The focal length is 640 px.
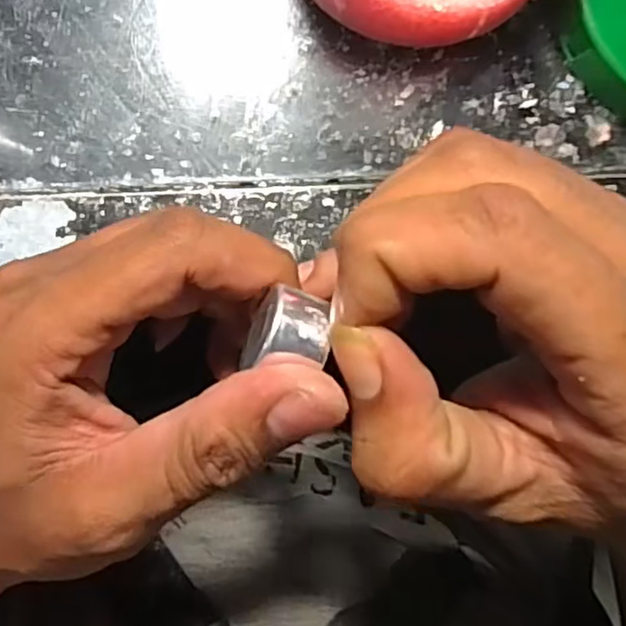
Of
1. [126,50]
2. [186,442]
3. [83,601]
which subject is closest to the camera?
[186,442]

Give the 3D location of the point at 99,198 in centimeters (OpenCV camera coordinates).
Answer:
(-7.4, -3.9, 21.0)

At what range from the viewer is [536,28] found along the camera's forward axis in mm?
221

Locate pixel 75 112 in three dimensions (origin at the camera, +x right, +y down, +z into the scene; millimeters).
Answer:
(-83, -69, 205)

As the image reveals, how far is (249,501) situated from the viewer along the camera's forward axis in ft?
0.958

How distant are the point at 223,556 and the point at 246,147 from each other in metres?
0.159

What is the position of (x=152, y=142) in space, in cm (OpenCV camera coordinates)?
(-5.6, -5.9, 21.0)

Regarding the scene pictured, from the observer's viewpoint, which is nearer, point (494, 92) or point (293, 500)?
point (494, 92)

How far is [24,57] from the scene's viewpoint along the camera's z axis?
0.201 metres

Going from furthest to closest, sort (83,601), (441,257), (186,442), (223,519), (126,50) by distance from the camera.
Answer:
(223,519), (83,601), (126,50), (186,442), (441,257)

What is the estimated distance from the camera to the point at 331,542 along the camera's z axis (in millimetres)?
281

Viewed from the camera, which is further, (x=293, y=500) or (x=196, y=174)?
(x=293, y=500)

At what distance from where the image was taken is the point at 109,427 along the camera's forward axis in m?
0.162

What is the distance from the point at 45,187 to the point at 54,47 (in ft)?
0.164

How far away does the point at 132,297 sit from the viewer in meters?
0.143

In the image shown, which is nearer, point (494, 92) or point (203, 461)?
point (203, 461)

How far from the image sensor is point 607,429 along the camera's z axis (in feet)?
0.442

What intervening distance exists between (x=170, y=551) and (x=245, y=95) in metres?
0.178

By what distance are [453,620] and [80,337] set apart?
0.187 m

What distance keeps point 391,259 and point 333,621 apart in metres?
0.166

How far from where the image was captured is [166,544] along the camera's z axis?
269mm

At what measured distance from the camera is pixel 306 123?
214mm

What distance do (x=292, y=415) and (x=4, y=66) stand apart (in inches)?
6.30
